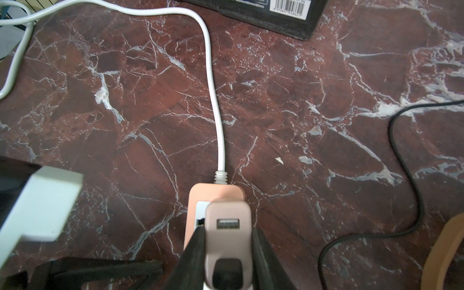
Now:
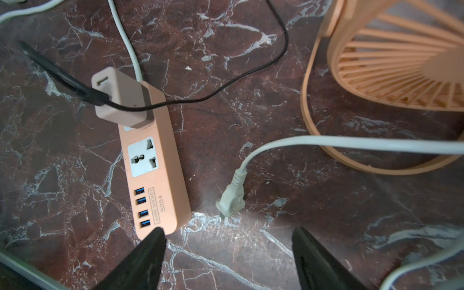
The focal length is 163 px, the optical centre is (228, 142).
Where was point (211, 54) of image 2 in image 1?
[313, 158]
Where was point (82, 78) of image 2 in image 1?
[144, 104]
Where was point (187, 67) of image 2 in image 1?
[278, 158]
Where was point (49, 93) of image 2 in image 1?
[98, 101]
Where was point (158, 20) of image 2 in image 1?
[257, 86]
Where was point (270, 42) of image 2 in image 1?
[392, 182]
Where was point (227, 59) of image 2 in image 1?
[332, 174]
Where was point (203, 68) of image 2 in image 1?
[298, 170]
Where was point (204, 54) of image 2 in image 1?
[304, 153]
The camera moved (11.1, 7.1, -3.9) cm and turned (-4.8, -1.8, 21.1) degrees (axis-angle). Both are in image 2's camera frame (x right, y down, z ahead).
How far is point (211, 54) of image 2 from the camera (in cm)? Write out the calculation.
Same point in image 1: (313, 158)
Lens distortion: small, but non-square pixels can throw off triangulation
Depth by eye ≈ 20.4 cm
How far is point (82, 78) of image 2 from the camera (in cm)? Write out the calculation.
Same point in image 1: (144, 104)
Lens distortion: small
With the camera's turn undone = (144, 104) rotated by (4.8, 1.8, -21.1) degrees = (139, 123)
Parallax in x = 139 − 82 = 57 px
Pixels from centre = 139 − 228 = -89 px
Depth = (focal length × move right − pixels from centre × move ahead) / parallax = (163 × 11.1 − (-89) × (-3.9)) / 57 = (1809.3 − 347.1) / 57 = 1462.2 / 57 = 25.7 cm
